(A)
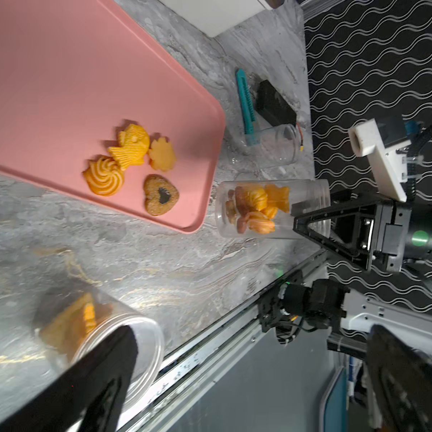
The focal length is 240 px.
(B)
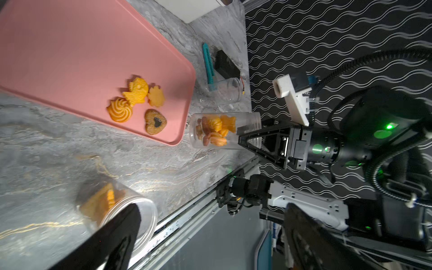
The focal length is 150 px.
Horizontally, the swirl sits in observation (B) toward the left.
